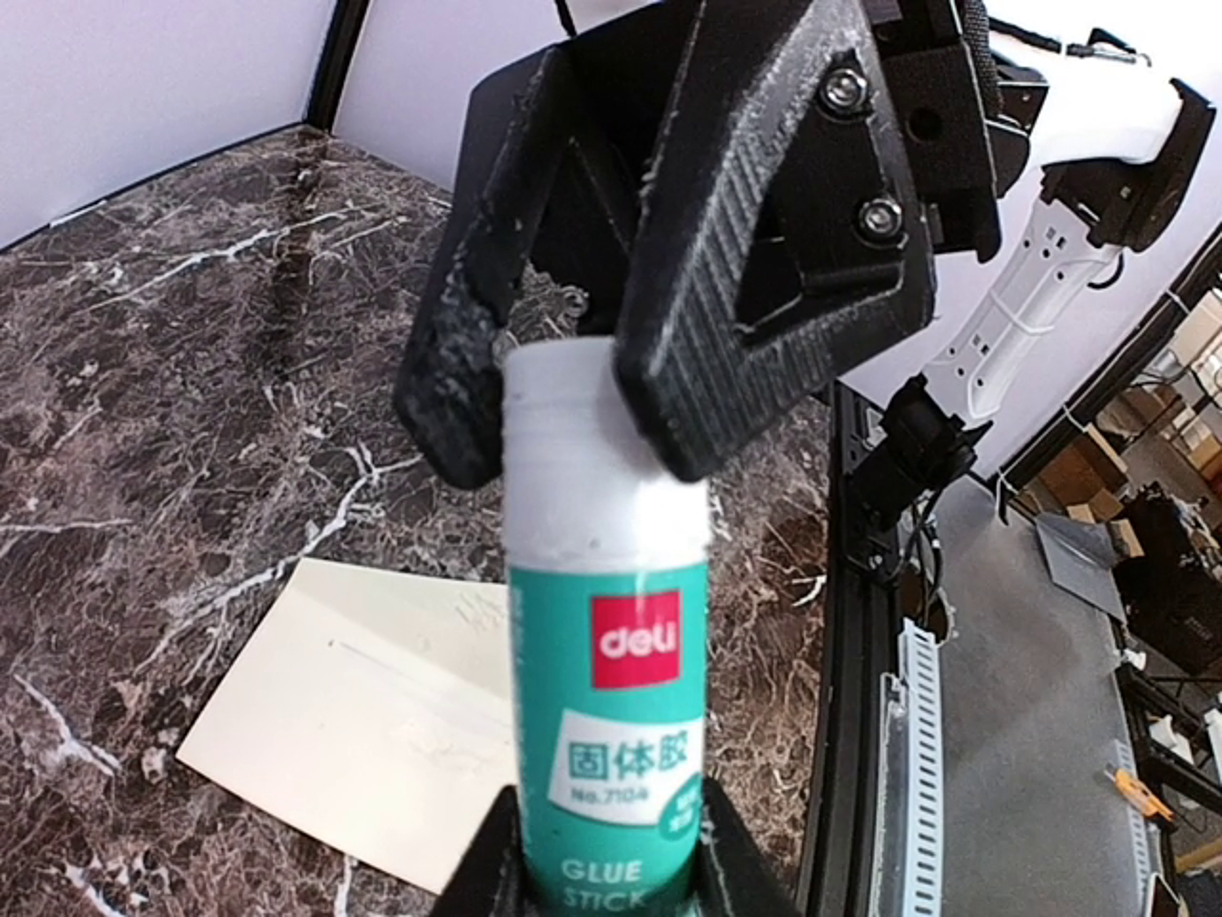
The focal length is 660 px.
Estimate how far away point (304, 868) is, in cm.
22.6
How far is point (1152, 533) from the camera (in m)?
2.569
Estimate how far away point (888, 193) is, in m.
0.091
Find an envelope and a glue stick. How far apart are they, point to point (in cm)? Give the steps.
Envelope: pixel (358, 721), depth: about 28.2 cm
Glue stick: pixel (604, 533), depth: about 6.4 cm
Offset in the image plane: about 16.3 cm
Depth offset = 28.2 - 6.4 = 21.8 cm
Straight-line distance = sqrt(offset in the image plane^2 + depth offset^2) = sqrt(16.3^2 + 21.8^2) = 27.2 cm
